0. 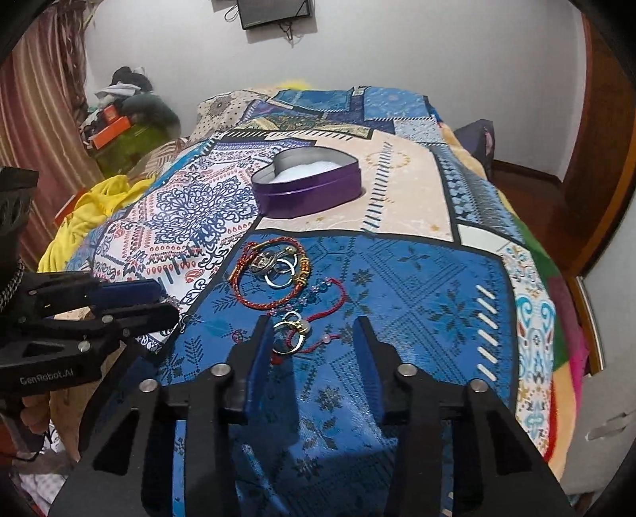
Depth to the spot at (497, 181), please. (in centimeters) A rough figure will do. 120 centimeters
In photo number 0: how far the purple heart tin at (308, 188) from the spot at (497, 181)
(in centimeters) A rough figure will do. 166 centimeters
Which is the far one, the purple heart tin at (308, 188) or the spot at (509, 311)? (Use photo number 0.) the purple heart tin at (308, 188)
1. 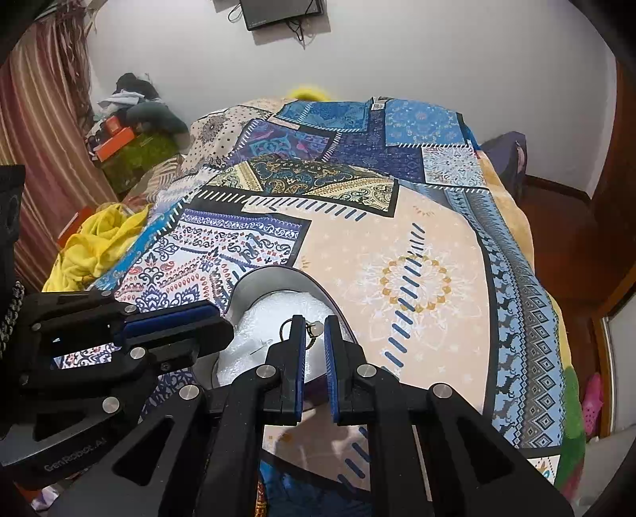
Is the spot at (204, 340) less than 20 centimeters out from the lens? yep
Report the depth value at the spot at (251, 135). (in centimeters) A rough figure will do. 49 centimeters
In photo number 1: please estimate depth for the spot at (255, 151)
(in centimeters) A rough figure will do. 47 centimeters
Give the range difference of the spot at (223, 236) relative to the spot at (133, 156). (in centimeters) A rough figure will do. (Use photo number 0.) -100 centimeters
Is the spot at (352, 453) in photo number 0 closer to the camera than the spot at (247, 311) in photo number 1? yep
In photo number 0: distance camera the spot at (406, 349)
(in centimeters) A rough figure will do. 11 centimeters
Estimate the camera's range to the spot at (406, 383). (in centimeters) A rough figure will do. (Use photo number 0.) 7 centimeters
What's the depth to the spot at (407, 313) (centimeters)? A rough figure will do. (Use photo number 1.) 15 centimeters
